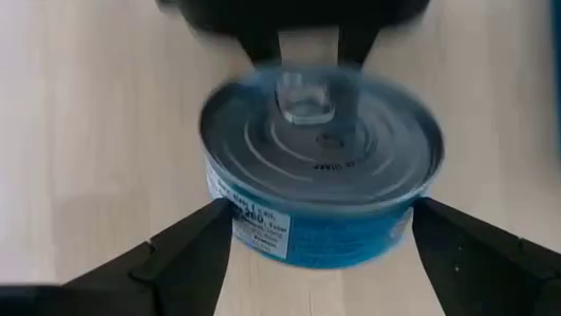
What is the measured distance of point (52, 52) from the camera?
176mm

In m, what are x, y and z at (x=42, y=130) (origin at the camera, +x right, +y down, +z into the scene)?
(-0.118, -0.014, 0.174)

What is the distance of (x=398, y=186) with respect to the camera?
10.0 cm

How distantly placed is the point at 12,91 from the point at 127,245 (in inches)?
3.79

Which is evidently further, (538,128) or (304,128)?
(538,128)

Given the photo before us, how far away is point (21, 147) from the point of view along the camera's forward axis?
17.3 cm

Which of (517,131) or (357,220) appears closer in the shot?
(357,220)

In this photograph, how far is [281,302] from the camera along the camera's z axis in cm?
17.1

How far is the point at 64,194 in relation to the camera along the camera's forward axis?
172 mm

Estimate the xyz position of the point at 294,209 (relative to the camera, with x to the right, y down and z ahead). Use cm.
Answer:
(0.4, 1.4, 9.4)

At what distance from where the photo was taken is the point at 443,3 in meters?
0.183

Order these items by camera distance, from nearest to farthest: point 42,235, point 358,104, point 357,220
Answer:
1. point 357,220
2. point 358,104
3. point 42,235

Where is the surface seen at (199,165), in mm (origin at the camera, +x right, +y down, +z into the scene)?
(-41, 4, 175)

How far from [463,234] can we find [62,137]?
0.181 m

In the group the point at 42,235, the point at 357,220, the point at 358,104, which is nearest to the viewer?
the point at 357,220

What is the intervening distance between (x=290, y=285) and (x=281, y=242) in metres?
0.081

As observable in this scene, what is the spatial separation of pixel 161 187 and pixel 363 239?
0.112 meters

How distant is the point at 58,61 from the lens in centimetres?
17.6

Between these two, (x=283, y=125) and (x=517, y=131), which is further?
(x=517, y=131)

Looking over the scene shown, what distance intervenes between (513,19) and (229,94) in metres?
0.172

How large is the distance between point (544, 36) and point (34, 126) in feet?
0.906

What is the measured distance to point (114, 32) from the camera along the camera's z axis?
0.177 m

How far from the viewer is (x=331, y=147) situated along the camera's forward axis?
0.108m
